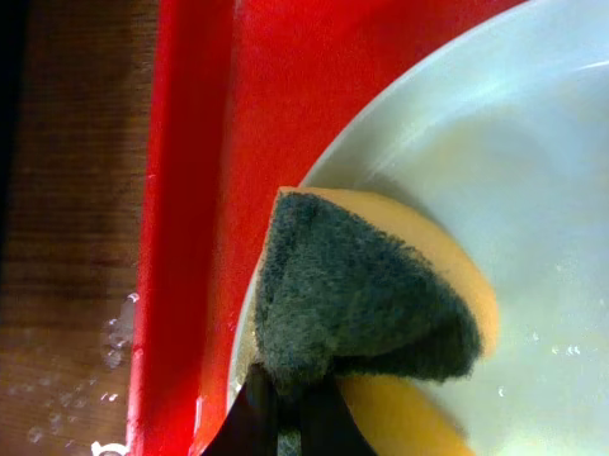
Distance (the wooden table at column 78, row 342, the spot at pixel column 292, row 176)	8.6 centimeters
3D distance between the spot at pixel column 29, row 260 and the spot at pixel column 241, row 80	8.9 centimeters
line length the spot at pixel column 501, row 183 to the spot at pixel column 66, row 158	12.4 centimeters
